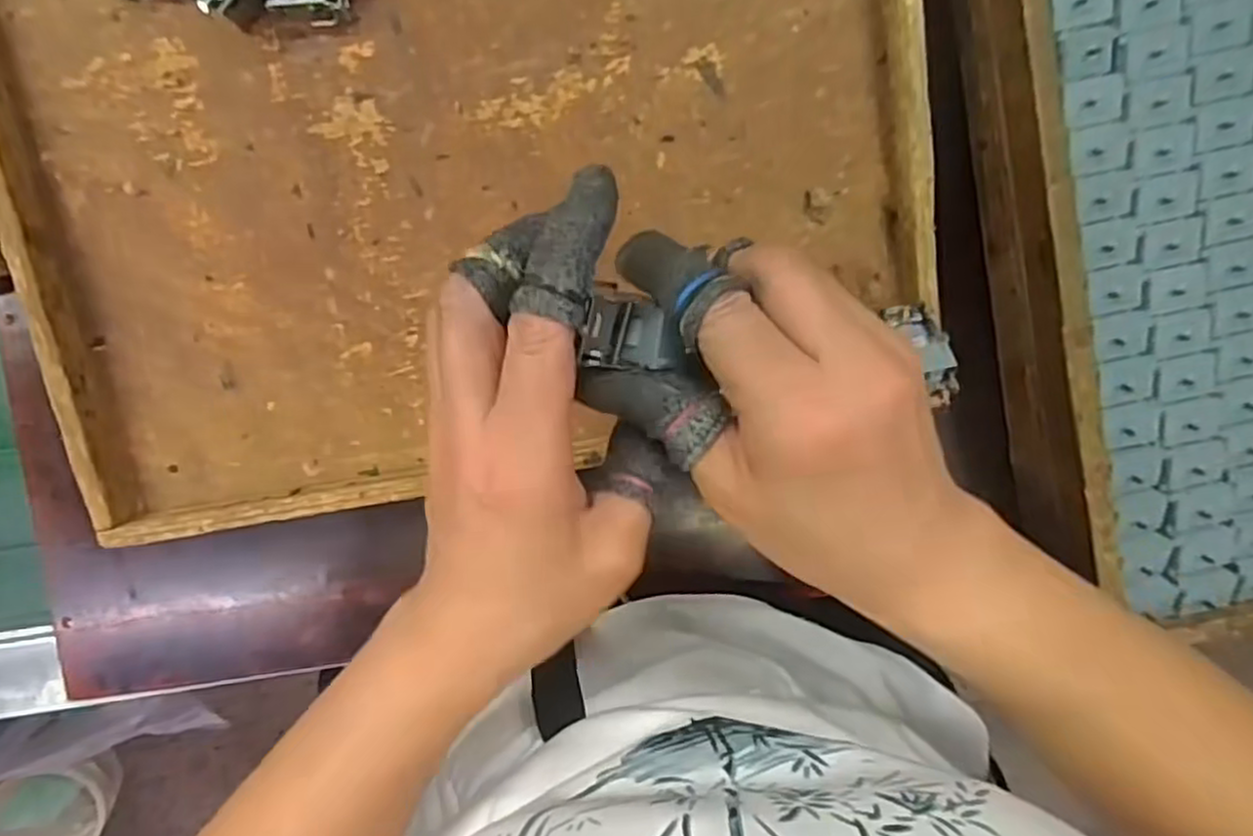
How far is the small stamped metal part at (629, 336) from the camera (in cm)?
24.3
